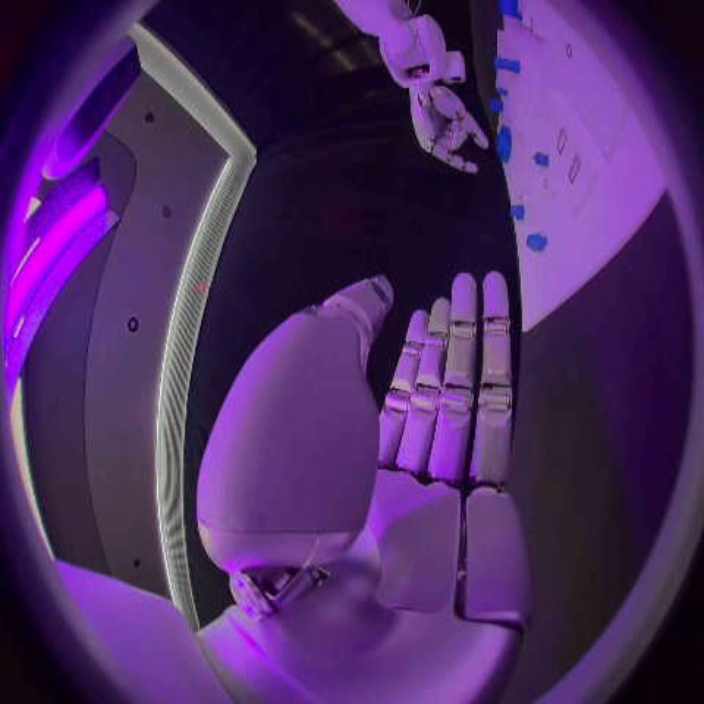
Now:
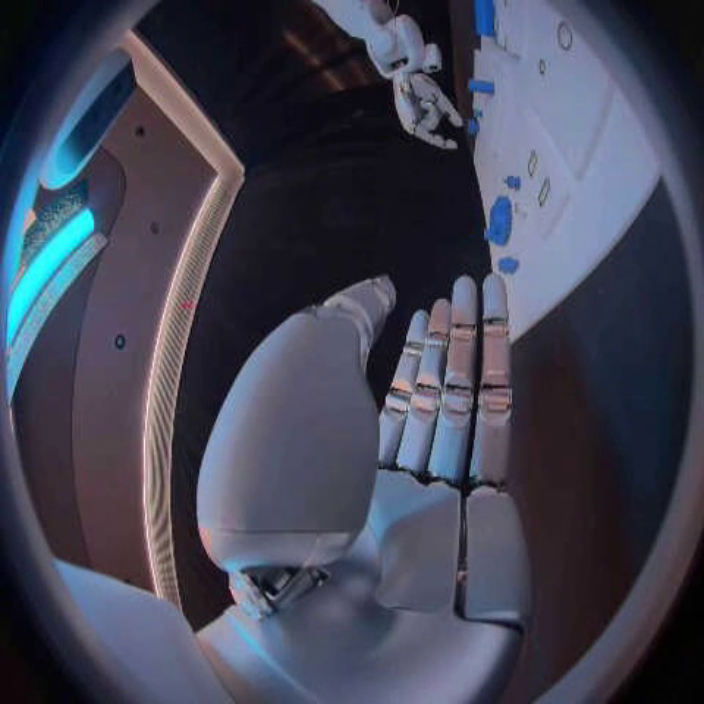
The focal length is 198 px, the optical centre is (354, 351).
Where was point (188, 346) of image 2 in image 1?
[201, 330]
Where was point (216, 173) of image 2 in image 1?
[228, 156]
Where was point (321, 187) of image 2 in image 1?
[336, 167]
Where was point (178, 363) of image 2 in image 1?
[191, 346]
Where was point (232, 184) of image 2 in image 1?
[244, 166]
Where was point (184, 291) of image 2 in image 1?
[196, 275]
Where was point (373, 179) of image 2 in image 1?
[389, 160]
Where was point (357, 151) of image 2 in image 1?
[372, 132]
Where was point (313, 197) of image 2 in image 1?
[327, 178]
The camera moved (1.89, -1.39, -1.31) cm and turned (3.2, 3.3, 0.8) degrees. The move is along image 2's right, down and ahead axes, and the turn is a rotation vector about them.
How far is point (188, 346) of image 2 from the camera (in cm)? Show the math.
In image 1: (201, 330)
Lens distortion: too large to triangulate
Depth ≈ 105.1 cm
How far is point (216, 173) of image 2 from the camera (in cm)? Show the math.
In image 1: (228, 156)
Lens distortion: too large to triangulate
Depth ≈ 123.1 cm
